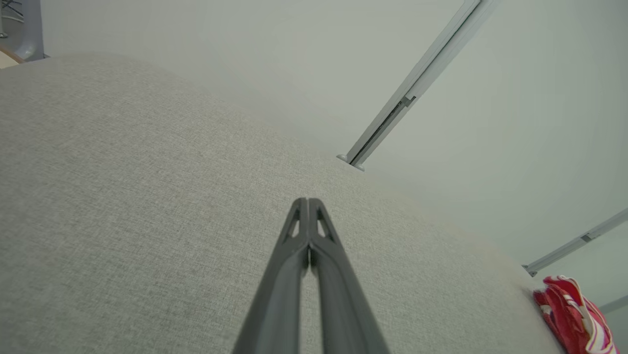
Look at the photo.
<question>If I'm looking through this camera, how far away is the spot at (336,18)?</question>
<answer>Around 589 millimetres.</answer>
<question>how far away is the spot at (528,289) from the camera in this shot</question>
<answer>Around 508 millimetres.</answer>
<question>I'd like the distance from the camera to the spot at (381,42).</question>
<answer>Around 617 millimetres.</answer>
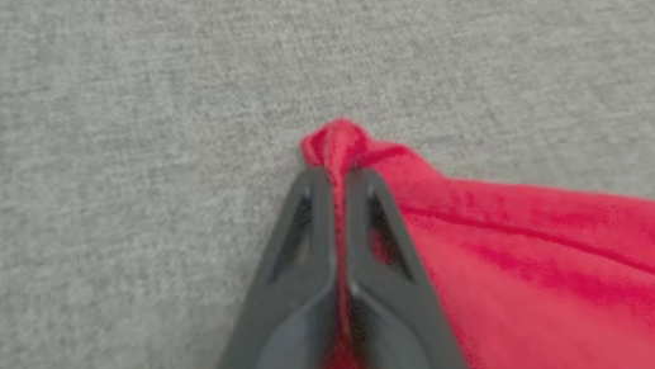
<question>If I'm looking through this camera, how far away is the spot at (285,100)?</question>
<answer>Around 116 millimetres.</answer>
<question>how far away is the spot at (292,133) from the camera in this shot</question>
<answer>Around 113 millimetres.</answer>
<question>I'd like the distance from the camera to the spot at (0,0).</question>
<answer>Around 118 millimetres.</answer>
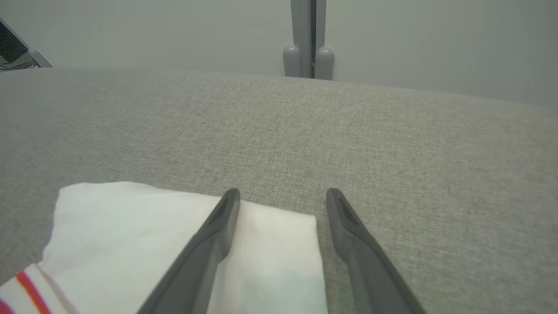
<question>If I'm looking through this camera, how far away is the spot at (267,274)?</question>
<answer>Around 88 millimetres.</answer>
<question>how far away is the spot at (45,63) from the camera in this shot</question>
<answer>Around 761 millimetres.</answer>
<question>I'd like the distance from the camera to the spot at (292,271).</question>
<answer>Around 88 millimetres.</answer>
